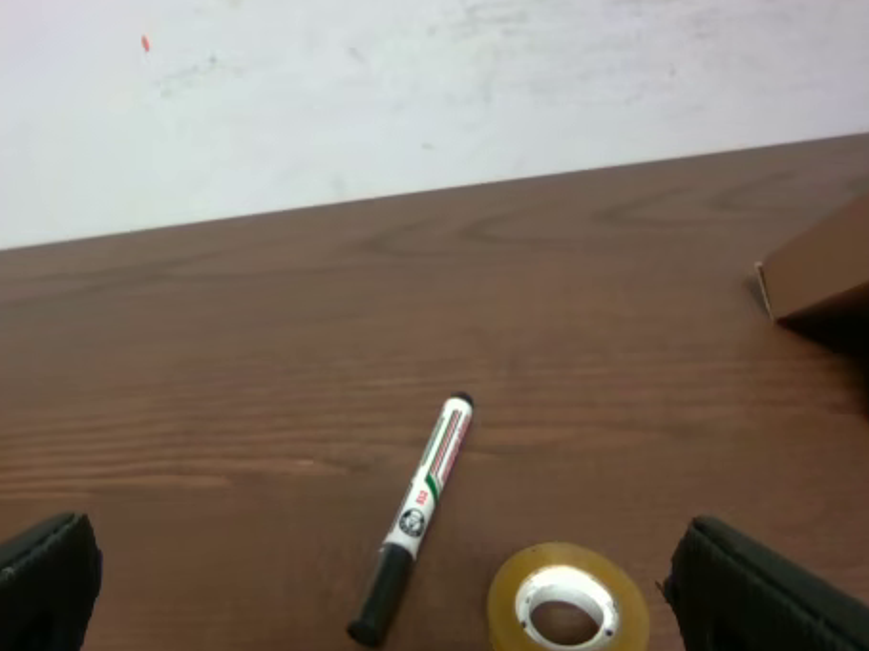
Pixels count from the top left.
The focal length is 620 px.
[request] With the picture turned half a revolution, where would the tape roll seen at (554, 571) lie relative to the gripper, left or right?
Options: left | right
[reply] left
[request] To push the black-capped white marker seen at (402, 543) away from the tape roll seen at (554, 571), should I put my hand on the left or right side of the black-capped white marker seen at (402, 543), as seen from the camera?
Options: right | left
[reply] right
